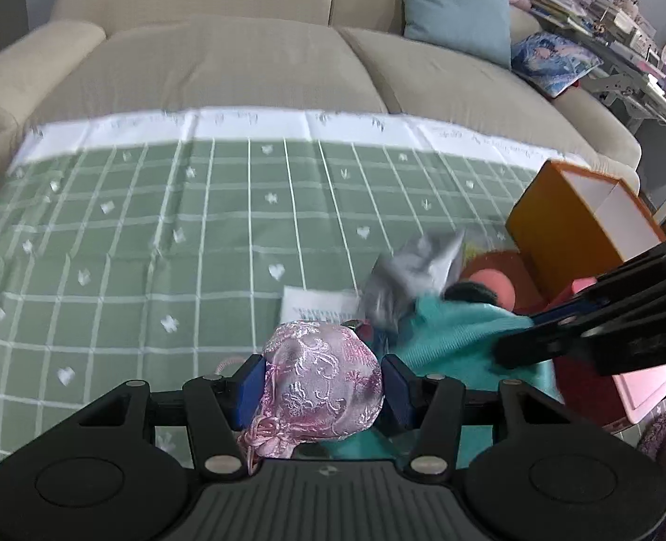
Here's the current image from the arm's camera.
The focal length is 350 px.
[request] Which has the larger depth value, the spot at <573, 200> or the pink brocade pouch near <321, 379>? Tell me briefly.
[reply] The spot at <573, 200> sits farther back.
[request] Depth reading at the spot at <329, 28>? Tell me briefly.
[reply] About 831 millimetres.
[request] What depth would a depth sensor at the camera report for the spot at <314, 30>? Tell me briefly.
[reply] I'd estimate 793 millimetres.
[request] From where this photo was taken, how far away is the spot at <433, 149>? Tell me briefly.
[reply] It's roughly 495 millimetres from the lens.
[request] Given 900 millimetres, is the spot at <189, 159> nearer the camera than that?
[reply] yep
